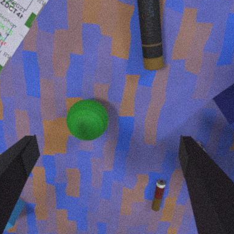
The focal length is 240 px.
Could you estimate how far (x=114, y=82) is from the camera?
237mm

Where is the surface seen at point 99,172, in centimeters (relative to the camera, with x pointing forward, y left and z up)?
(29.4, 2.1, -6.5)

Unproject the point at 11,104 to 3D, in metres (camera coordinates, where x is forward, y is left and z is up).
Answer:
(0.257, 0.109, 0.013)

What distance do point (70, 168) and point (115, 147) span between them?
6.2 cm

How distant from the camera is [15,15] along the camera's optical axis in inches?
8.40

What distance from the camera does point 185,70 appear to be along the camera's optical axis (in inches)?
8.92

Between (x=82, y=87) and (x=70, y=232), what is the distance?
0.726ft

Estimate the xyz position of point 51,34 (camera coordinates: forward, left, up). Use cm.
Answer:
(21.9, 5.8, 7.3)

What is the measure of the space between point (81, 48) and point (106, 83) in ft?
0.13

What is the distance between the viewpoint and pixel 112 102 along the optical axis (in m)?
0.25

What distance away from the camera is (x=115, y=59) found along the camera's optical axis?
0.23 metres

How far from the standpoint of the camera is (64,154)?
284 mm

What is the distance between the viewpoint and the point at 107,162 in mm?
286

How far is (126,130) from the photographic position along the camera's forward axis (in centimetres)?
26.3

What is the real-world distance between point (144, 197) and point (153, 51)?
0.621 feet

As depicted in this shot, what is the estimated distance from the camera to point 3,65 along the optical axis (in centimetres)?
23.6

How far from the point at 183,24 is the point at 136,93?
77 millimetres
